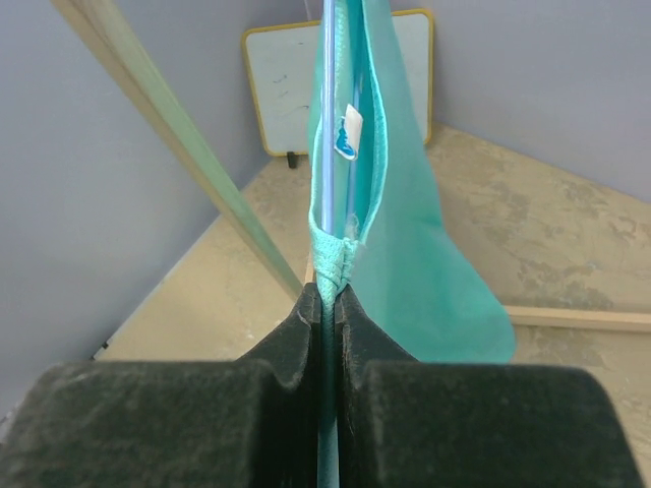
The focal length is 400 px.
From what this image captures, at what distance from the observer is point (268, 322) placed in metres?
0.619

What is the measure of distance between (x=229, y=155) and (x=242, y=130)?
5.0 centimetres

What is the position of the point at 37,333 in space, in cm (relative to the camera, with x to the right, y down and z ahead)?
(-43.2, 12.4, 57.7)

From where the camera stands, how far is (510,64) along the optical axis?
1.900 ft

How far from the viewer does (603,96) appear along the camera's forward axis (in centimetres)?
53.0

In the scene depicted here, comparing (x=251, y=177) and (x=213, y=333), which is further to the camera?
(x=251, y=177)

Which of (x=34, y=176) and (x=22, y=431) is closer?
(x=22, y=431)

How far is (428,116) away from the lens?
0.678 m

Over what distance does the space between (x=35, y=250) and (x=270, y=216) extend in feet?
1.135

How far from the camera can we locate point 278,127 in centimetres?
72.0

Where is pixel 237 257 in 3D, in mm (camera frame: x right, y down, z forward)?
(-162, 14, 685)

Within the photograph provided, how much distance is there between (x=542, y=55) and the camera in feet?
1.772

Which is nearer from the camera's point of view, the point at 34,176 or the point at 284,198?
the point at 34,176

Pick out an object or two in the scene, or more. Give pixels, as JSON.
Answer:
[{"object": "blue hanger", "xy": [328, 132]}]

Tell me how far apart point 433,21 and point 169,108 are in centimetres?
50.9

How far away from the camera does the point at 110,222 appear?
1.928ft

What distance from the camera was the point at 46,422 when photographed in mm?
31

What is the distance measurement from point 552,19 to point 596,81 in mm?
101
